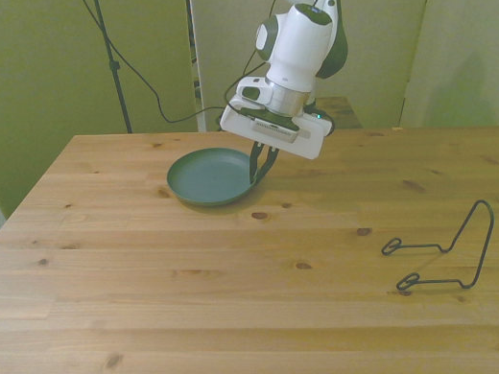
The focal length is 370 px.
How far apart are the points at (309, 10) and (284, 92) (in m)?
0.137
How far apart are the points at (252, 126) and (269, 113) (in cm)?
4.4
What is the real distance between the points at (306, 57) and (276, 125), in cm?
14.2
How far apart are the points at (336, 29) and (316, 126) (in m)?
0.200
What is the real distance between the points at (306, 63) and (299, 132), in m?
0.136
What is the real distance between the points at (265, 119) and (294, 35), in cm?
16.4
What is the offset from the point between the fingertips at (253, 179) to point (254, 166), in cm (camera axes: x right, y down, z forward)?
0.1, -2.9, -2.7
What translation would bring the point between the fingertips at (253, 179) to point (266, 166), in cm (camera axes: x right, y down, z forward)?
2.4, -2.9, -3.2
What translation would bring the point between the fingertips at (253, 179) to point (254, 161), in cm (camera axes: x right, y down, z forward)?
0.1, -3.8, -3.2
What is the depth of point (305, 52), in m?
0.606
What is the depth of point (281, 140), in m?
0.707
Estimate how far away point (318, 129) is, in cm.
68.5
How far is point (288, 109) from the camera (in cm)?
65.5
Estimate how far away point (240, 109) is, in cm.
69.8
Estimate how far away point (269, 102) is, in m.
0.656
